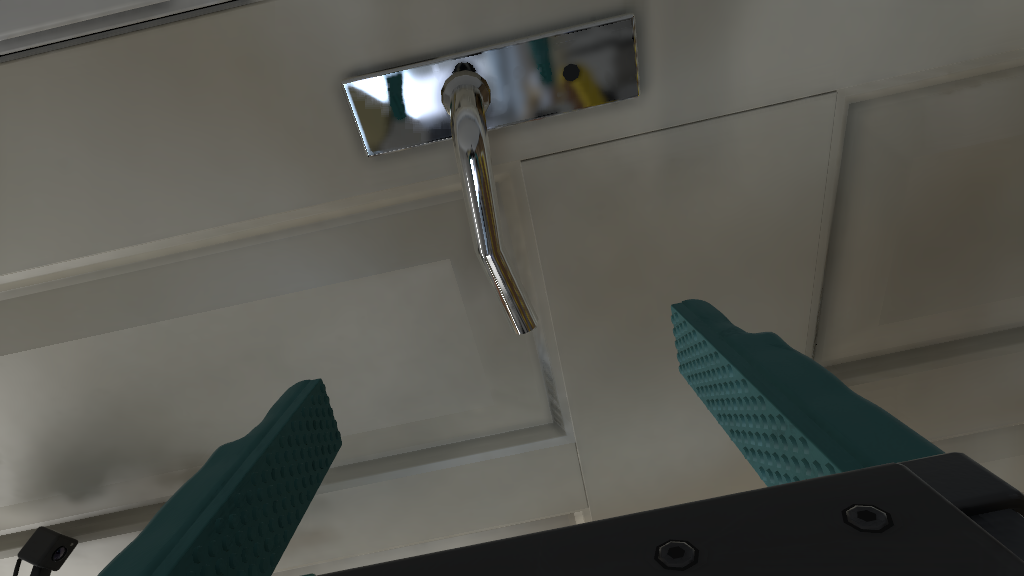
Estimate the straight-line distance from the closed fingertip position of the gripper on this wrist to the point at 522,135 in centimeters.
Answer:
17.3

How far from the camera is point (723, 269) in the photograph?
37.8cm

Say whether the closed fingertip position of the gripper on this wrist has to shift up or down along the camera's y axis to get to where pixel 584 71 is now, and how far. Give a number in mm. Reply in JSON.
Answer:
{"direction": "up", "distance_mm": 138}

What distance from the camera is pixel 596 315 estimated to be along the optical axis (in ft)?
1.28

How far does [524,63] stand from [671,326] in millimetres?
207

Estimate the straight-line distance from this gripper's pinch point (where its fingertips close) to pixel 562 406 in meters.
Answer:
0.27

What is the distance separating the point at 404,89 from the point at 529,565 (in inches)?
10.54

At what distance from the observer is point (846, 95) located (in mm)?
322

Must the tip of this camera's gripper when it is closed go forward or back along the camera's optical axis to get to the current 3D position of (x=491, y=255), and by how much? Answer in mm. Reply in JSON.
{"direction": "forward", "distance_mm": 97}

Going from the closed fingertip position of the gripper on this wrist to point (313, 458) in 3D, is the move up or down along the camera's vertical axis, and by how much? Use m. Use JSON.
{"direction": "down", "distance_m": 0.021}

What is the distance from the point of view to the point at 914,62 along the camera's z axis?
0.31 metres

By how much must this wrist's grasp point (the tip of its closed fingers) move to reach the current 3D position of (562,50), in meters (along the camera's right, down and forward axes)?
(0.028, -0.146, 0.105)

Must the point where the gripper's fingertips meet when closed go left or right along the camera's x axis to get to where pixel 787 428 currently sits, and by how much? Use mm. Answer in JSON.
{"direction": "right", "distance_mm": 53}

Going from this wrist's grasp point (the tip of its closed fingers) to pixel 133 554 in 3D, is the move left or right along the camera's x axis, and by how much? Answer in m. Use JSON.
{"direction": "left", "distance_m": 0.066}

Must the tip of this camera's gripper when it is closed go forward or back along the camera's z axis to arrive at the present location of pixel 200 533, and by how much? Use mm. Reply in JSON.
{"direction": "back", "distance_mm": 74}

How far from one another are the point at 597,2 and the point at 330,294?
0.23 m

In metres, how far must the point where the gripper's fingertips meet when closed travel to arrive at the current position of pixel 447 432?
0.29

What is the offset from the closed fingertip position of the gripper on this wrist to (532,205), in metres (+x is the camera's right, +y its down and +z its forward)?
(0.015, -0.076, 0.157)

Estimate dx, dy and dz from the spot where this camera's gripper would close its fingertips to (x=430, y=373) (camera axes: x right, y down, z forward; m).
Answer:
(-0.055, 0.033, 0.228)

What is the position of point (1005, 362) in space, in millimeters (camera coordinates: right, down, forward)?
(386, 58, 452)
